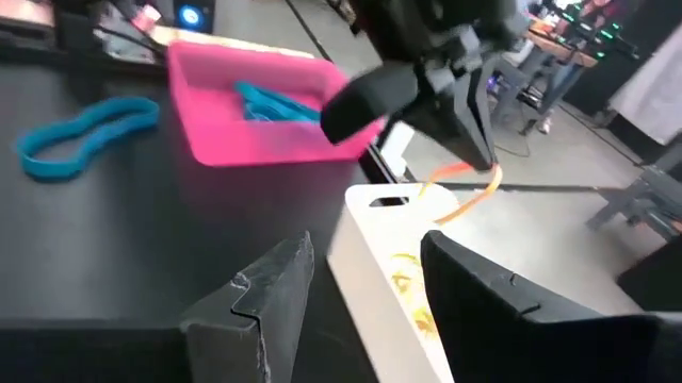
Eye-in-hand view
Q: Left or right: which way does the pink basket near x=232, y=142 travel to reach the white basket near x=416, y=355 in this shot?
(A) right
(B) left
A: A
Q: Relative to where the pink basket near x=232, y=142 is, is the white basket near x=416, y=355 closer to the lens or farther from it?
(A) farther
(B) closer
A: B
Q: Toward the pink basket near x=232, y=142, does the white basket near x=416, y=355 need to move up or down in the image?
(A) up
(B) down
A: A
